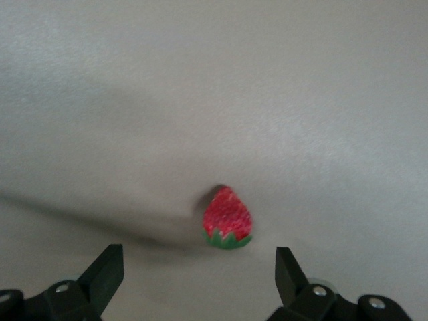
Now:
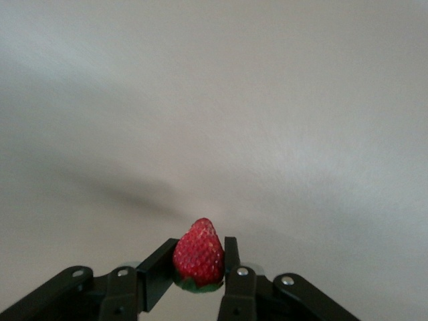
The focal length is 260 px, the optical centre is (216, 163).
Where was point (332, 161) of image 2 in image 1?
[355, 73]
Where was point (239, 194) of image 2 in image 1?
[224, 126]
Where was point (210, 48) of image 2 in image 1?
out of view
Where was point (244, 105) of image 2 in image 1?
out of view
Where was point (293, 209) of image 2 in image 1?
[304, 145]
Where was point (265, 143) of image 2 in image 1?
[258, 46]
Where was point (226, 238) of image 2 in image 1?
on the gripper
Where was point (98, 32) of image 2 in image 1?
out of view
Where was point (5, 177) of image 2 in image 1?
out of view
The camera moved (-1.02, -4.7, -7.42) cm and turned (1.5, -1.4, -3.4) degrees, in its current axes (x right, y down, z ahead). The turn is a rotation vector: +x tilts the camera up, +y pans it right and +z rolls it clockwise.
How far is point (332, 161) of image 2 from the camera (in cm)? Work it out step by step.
In image 1: (355, 73)
Lens distortion: small
With the camera's turn undone = (355, 73) rotated by (-1.5, 1.4, 3.4) degrees = (367, 88)
Shift in y = 88 − 161 = -73 px
Pixels from centre = 88 − 163 = -75 px
Depth = (focal length × move down − pixels from centre × move ahead) ÷ shift = (260 × (-4.7) − (-75) × (-7.42)) ÷ (-73) = (-1222 − 556.5) ÷ (-73) = -1778.5 ÷ (-73) = 24.4 cm
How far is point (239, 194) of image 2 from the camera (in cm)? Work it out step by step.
In image 1: (224, 126)
Lens distortion: small
With the camera's turn undone = (224, 126) rotated by (-1.5, 1.4, 3.4) degrees = (232, 134)
Shift in y = 134 − 194 = -60 px
Pixels from centre = 134 − 163 = -29 px
Depth = (focal length × move down − pixels from centre × move ahead) ÷ shift = (260 × (-4.7) − (-29) × (-7.42)) ÷ (-60) = (-1222 − 215.18) ÷ (-60) = -1437.18 ÷ (-60) = 24.0 cm
